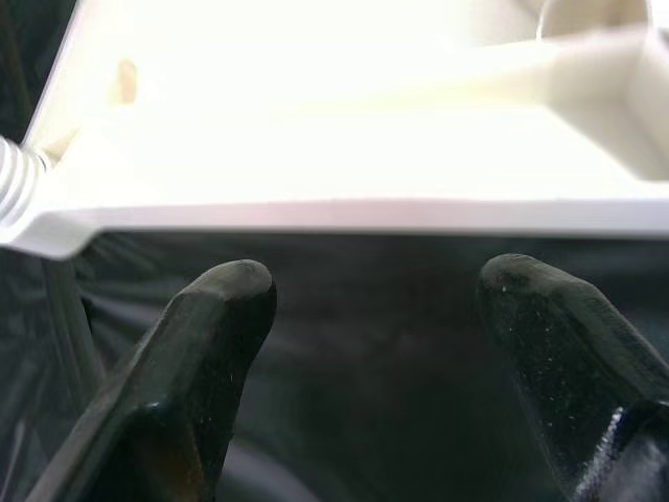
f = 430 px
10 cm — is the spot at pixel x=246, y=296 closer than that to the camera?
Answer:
Yes
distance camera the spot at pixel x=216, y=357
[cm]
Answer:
6.6
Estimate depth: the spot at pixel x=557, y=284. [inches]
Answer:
3.0
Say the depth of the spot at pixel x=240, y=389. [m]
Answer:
0.080
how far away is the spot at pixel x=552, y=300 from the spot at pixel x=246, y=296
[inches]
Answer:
2.1
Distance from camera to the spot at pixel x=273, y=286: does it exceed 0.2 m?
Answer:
No
